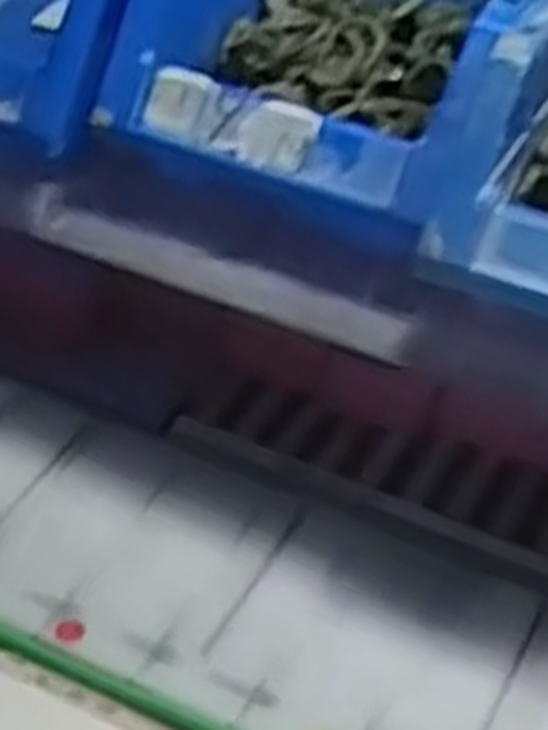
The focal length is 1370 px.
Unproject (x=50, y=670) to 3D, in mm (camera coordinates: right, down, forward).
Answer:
(-77, 105, 460)

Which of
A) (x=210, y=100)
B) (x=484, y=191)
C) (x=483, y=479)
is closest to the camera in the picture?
(x=484, y=191)

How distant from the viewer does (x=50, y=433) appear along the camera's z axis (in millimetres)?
546

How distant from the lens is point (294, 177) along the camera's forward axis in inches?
17.99

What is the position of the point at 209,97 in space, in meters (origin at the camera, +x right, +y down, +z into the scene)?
(-0.022, -0.087, 0.466)

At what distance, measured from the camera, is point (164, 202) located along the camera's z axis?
1.614ft

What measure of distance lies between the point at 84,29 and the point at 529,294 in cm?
17.2

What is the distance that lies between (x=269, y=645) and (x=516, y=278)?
0.148 m

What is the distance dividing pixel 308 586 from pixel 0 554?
11.2cm

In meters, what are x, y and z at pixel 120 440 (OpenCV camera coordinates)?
(-0.062, 0.030, 0.548)

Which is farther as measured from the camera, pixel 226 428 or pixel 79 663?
pixel 226 428

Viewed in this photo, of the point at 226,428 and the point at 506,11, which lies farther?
the point at 226,428

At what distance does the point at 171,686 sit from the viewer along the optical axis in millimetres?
448

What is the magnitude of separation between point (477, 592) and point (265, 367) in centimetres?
14.3

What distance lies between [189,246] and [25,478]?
0.113 metres

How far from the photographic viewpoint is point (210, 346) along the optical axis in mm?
588

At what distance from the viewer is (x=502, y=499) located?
1.803 feet

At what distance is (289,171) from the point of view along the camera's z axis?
0.458 meters

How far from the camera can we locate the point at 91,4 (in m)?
0.469

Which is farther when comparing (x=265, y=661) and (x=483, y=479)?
(x=483, y=479)

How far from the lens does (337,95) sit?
503 mm

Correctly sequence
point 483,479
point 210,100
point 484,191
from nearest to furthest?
point 484,191
point 210,100
point 483,479

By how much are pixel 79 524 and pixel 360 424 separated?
0.138 meters
